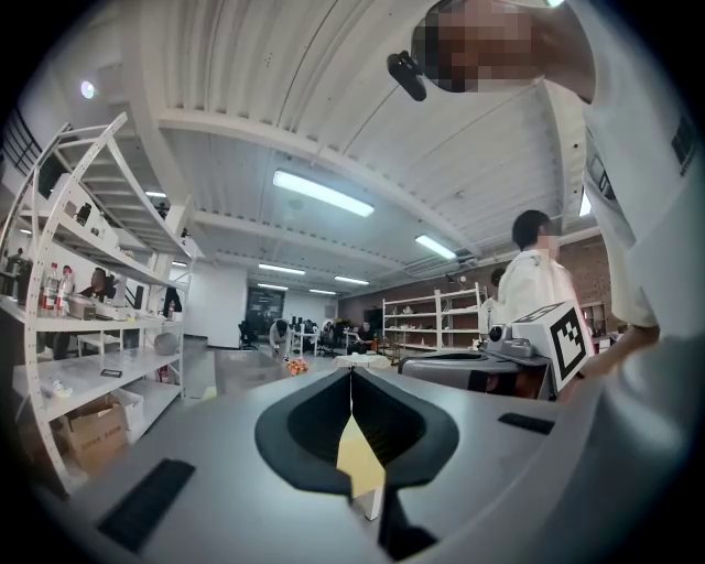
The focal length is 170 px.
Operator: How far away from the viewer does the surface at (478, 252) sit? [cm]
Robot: The surface at (478, 252) sits about 347.0 cm away.
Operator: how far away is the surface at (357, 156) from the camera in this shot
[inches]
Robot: The camera is 64.7 in from the surface at (357, 156).
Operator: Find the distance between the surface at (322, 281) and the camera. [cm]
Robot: 598.6 cm or so.
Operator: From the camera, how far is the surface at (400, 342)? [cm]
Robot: Depth: 489.0 cm.
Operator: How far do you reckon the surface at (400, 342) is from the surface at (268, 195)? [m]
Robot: It comes to 4.970 m.
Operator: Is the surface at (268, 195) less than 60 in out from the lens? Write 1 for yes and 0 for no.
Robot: 0
